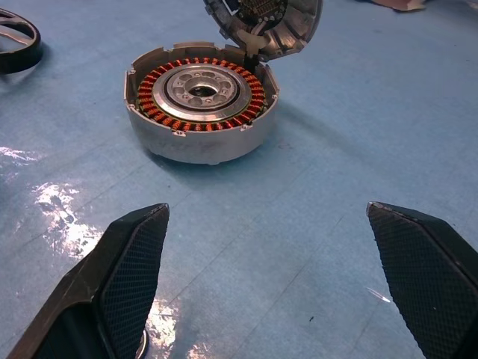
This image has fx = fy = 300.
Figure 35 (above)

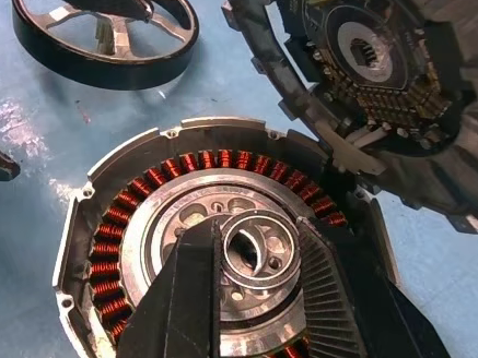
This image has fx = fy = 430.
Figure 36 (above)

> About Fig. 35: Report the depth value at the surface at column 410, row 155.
21.3 centimeters
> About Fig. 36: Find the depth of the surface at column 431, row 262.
16.6 centimeters
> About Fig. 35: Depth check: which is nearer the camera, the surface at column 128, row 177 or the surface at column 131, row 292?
the surface at column 131, row 292
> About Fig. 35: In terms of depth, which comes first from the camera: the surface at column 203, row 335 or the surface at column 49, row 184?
the surface at column 203, row 335
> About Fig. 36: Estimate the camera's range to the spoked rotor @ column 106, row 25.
20.8 centimeters
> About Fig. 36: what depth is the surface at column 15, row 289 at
14.7 centimeters
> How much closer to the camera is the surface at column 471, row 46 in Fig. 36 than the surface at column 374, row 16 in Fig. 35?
29.4 centimeters
